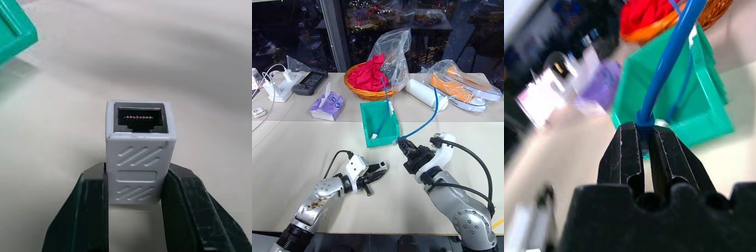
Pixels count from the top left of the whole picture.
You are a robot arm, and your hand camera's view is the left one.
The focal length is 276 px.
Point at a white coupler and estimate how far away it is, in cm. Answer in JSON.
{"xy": [139, 150], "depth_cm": 8.2}
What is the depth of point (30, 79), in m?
0.172
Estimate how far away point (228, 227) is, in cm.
6.5
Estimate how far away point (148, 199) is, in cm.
9.8
